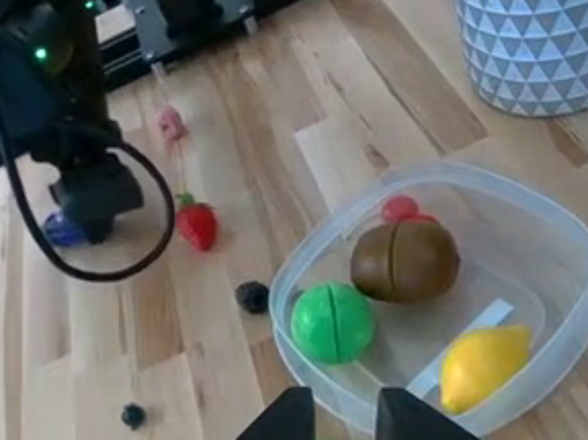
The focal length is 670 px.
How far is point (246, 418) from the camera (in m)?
0.417
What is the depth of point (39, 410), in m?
0.478
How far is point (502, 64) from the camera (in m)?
0.458
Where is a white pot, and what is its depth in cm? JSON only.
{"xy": [558, 7], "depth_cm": 40.6}
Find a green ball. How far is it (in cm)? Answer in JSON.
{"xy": [334, 312], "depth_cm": 37.4}
